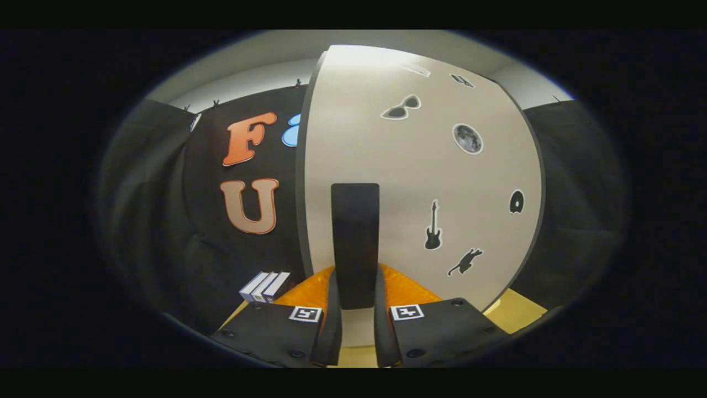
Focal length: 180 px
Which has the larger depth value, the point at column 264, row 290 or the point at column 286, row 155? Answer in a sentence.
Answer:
The point at column 286, row 155 is the farther one.
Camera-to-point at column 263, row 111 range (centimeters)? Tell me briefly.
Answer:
Approximately 76.0 cm.
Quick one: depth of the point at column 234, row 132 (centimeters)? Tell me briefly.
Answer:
About 73.7 cm.
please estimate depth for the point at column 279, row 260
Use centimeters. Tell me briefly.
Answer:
About 75.7 cm from the camera.
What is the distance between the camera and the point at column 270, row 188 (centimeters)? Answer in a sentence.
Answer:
I'd say 72.0 cm.
